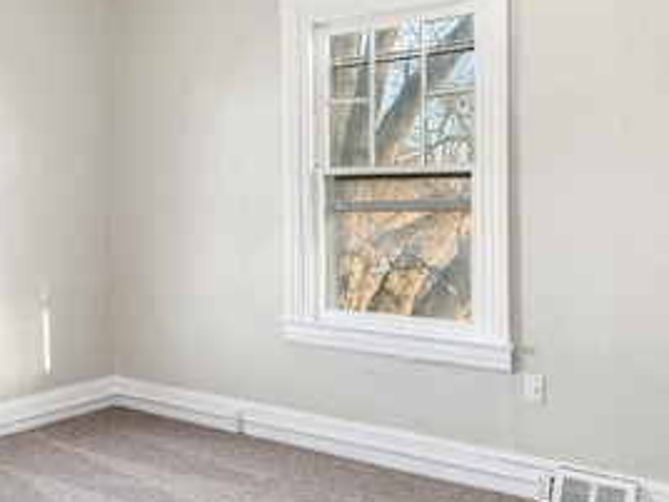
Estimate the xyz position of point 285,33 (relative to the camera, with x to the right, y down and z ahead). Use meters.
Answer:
(-0.25, -1.08, 3.91)

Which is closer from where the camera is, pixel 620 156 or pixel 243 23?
pixel 620 156

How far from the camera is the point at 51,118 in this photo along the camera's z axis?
164 inches

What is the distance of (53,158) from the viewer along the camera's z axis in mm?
4207

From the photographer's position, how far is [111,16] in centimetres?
451

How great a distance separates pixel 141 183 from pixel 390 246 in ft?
5.11

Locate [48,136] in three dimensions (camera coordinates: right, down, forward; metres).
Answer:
(-1.55, -0.62, 4.17)

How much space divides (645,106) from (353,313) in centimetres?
158

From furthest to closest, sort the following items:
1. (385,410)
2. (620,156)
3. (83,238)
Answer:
(83,238) > (385,410) > (620,156)

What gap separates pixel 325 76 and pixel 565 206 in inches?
52.6

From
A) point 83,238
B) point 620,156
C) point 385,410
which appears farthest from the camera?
point 83,238

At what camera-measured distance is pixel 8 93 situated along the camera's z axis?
12.9 feet

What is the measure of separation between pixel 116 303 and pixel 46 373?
0.58 meters

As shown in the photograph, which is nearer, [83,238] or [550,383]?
[550,383]

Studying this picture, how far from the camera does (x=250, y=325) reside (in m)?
4.14

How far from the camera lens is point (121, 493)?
3.28 meters

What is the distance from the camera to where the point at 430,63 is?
11.9 feet

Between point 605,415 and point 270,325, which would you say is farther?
point 270,325

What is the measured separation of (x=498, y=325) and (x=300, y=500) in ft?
3.52

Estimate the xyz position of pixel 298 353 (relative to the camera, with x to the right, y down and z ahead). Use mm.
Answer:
(-189, 496, 3995)

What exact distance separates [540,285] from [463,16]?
3.94 ft

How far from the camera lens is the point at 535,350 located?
11.1 feet

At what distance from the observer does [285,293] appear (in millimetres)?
4008
